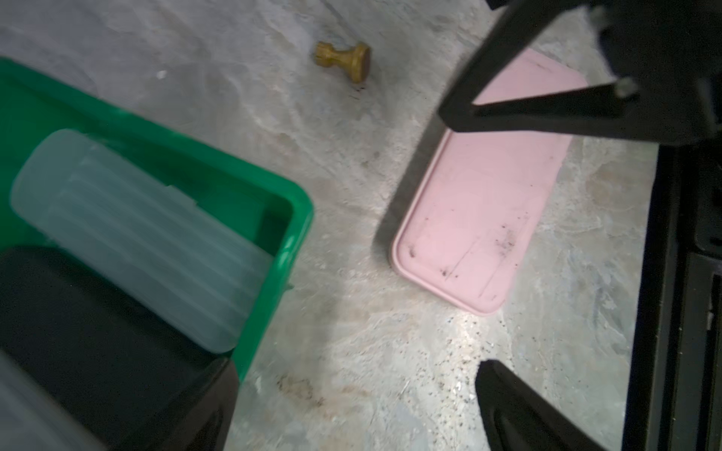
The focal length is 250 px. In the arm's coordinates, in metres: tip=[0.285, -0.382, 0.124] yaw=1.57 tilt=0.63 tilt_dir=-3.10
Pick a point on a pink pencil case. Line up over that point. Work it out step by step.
Pink pencil case: pixel (480, 203)
Spot straight below the gripper: (361, 317)
Error right in the image ≈ 0.088 m
Error up in the image ≈ 0.080 m
Image right, in the arm's axes = (cos(yaw), sin(yaw)) = (cos(1.57), sin(1.57)) = (0.001, 1.000)
Image up, in the arm's axes = (-sin(yaw), cos(yaw)) = (-1.000, 0.001)
Move = error right × image right + error up × image up = 0.088 × (0.001, 1.000) + 0.080 × (-1.000, 0.001) = (-0.080, 0.088) m
Goal = tip + move = (0.285, -0.382) + (-0.080, 0.088) = (0.205, -0.294) m
Length of the move = √((-0.080)² + 0.088²) = 0.119 m
Lined up to begin with (within 0.02 m)? 0.119 ≥ 0.02, so no
